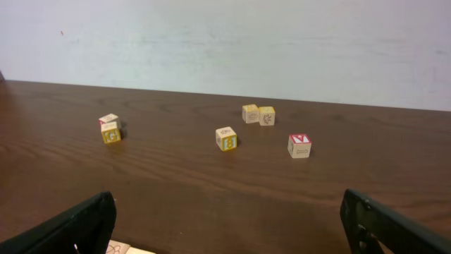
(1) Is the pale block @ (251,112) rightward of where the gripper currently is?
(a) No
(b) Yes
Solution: (b)
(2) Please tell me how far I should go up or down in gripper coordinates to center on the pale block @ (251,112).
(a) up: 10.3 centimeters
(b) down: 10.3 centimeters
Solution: (b)
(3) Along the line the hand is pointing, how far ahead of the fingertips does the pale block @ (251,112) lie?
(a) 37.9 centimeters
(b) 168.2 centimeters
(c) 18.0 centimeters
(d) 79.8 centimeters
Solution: (a)
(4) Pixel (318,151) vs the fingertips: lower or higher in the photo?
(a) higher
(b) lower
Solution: (a)
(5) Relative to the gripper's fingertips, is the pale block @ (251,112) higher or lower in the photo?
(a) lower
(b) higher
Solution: (b)
